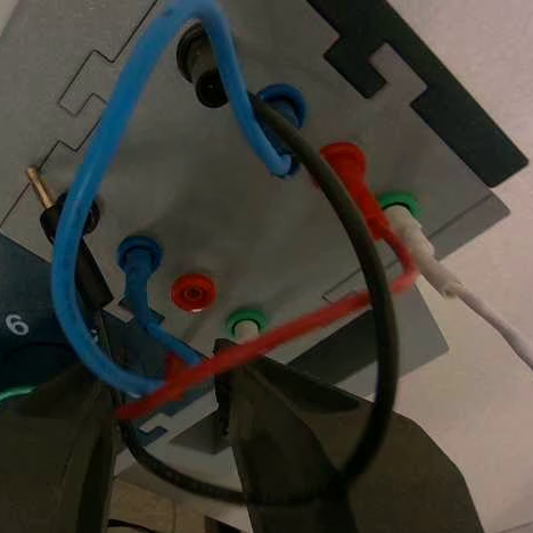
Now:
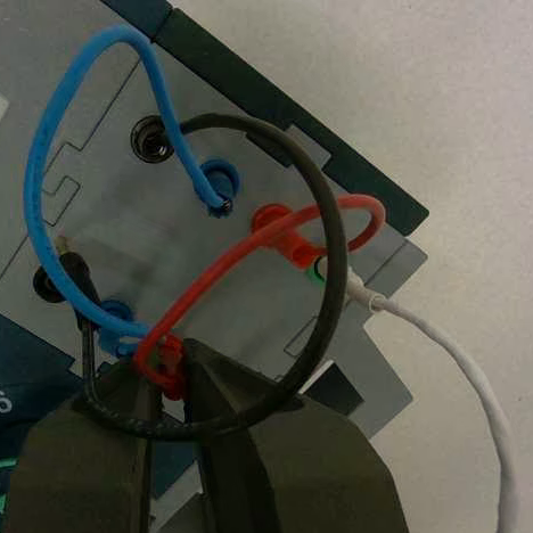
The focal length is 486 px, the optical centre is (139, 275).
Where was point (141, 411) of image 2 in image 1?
on the gripper
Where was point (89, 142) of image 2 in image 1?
[123, 53]
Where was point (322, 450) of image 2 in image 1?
on the gripper
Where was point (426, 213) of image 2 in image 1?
[522, 161]
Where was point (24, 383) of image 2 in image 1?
[41, 309]
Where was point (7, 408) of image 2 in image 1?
[23, 331]
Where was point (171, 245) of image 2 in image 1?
[213, 181]
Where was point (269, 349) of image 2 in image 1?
[306, 295]
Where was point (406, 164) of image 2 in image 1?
[495, 69]
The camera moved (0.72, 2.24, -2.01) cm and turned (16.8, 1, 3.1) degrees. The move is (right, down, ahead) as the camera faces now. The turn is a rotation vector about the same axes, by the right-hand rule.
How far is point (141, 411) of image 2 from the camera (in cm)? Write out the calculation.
In image 1: it moves with the camera, so can't triangulate
Depth ≈ 9.0 cm
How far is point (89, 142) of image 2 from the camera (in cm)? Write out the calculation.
In image 1: (123, 53)
Lens distortion: small
With the camera's turn undone = (123, 53) rotated by (-16.8, -1, -3.1) degrees = (109, 210)
Parallax in y = 210 - 142 = 68 px
Pixels from centre = 210 - 275 = -65 px
Depth = (focal length × move down - pixels from centre × move ahead) / parallax = (486 × 2.24 - (-65) × (-2.01)) / 68 = (1088.64 - 130.65) / 68 = 957.99 / 68 = 14.1 cm
